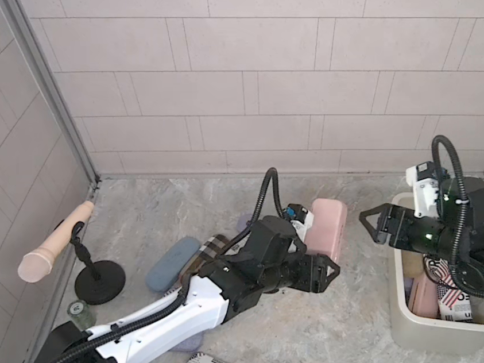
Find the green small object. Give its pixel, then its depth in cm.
(78, 310), 87.5 cm
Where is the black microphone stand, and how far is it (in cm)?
(98, 283), 96.9 cm
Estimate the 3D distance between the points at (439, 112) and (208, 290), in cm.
83.5
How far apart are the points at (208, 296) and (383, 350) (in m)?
0.498
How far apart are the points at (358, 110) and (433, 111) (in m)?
0.196
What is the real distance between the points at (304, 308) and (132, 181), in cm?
62.3
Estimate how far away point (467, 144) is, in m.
1.195
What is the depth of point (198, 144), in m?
1.175
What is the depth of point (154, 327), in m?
0.490
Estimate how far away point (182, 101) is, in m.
1.079
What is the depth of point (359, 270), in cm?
102.4
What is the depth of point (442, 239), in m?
0.621
